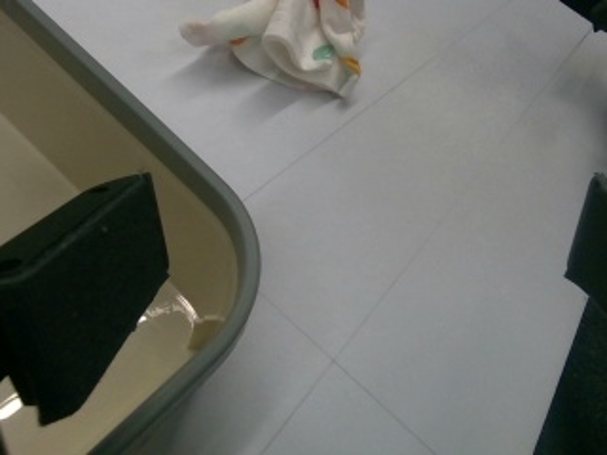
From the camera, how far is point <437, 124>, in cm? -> 30.9
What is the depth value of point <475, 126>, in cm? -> 31.9
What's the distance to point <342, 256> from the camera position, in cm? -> 22.9
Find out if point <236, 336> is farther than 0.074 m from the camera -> yes
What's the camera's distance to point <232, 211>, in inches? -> 4.8
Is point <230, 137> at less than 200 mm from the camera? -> no
